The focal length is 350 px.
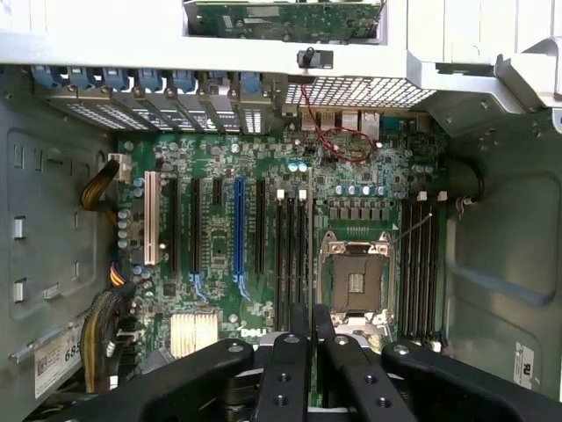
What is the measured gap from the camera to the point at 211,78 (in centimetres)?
21.9

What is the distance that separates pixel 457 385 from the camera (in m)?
0.085

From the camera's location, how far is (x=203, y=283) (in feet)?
1.107

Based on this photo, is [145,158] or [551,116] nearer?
[551,116]

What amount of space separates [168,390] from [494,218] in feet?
0.962

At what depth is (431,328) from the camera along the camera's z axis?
0.353m

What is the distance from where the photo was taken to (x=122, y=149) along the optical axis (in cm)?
33.0

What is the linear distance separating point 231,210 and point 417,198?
0.181m

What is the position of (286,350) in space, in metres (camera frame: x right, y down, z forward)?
(0.002, 0.040, 0.101)

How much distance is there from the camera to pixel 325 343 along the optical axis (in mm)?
110

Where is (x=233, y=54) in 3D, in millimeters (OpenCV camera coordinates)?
(-25, -85, 182)

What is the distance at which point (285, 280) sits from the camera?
1.117 feet

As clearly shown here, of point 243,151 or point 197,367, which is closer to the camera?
point 197,367

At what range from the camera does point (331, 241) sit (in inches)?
13.50

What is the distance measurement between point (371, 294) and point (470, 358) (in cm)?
10.4

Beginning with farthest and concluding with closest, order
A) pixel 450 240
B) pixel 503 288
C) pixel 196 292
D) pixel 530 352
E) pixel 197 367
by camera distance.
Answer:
pixel 450 240
pixel 196 292
pixel 503 288
pixel 530 352
pixel 197 367

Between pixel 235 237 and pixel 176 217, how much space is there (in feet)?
0.194

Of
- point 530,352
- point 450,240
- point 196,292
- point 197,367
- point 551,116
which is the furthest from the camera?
point 450,240

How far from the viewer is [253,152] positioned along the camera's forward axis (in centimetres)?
33.6

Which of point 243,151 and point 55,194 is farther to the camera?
point 243,151

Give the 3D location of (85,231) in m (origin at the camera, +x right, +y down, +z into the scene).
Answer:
(-0.164, 0.014, 0.290)

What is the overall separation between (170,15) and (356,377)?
0.373 m

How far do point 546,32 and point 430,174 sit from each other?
210mm
